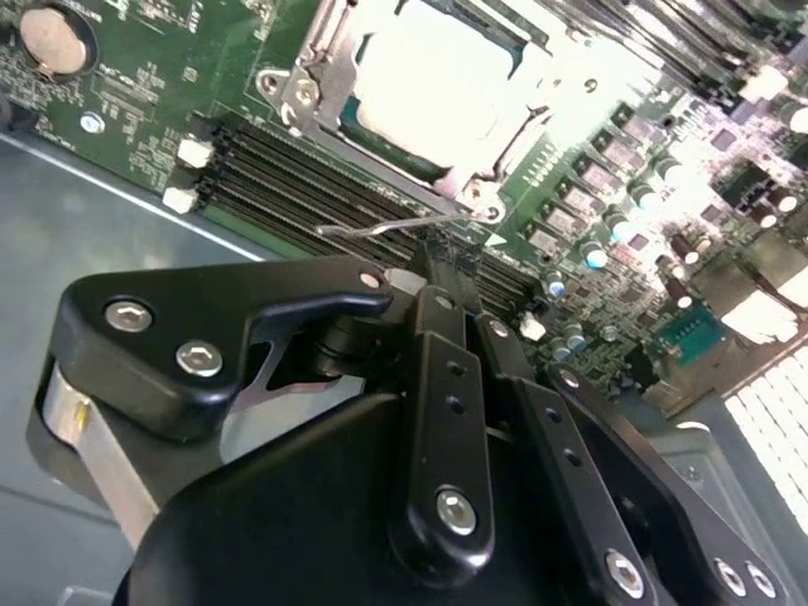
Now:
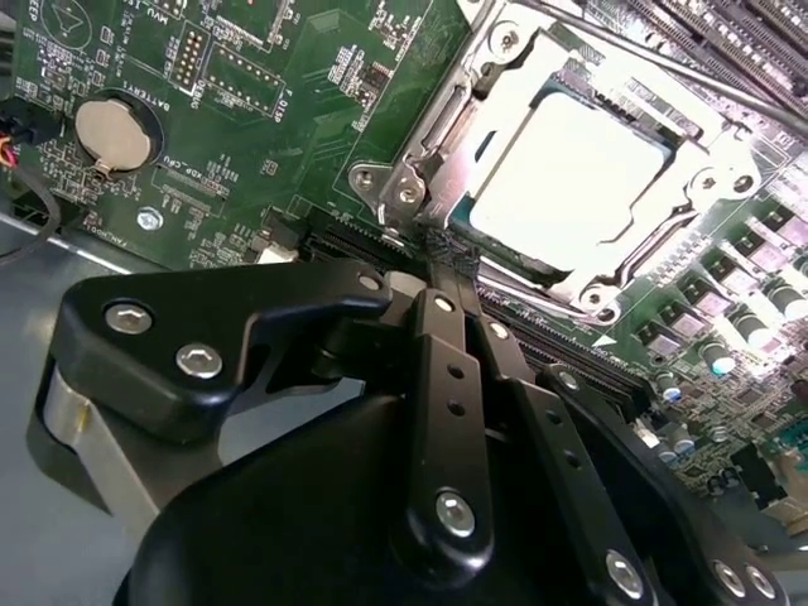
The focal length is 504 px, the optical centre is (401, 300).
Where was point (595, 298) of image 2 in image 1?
[476, 193]
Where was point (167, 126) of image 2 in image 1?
[100, 36]
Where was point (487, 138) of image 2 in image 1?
[363, 41]
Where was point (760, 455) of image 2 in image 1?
[645, 352]
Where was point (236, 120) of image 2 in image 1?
[158, 30]
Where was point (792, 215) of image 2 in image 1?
[633, 114]
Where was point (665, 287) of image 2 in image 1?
[540, 186]
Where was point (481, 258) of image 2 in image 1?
[374, 156]
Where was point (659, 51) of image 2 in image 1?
out of view
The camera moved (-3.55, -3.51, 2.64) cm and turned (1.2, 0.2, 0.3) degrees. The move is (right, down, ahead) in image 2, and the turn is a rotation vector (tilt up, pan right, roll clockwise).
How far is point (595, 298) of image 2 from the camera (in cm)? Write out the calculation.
Same point in image 1: (476, 193)
Lens distortion: small
With the camera's turn undone = (476, 193) rotated by (-1.2, -0.2, -0.3) degrees = (473, 204)
Shift in x = 473 − 595 = -122 px
Pixels from centre = 473 − 401 = 72 px
Depth = (focal length × move right − pixels from centre × move ahead) ÷ shift = (504 × (-3.55) − 72 × 2.64) ÷ (-122) = (-1789.2 − 190.08) ÷ (-122) = -1979.28 ÷ (-122) = 16.2 cm
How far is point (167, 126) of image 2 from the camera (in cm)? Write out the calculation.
Same point in image 1: (100, 36)
Lens distortion: small
With the camera's turn undone = (100, 36) rotated by (-1.2, -0.2, -0.3) degrees = (99, 50)
Shift in y = 50 − 126 = -76 px
Pixels from centre = 50 − 300 = -250 px
Depth = (focal length × move down − pixels from centre × move ahead) ÷ shift = (504 × (-3.51) − (-250) × 2.64) ÷ (-76) = (-1769.04 − (-660)) ÷ (-76) = -1109.04 ÷ (-76) = 14.6 cm
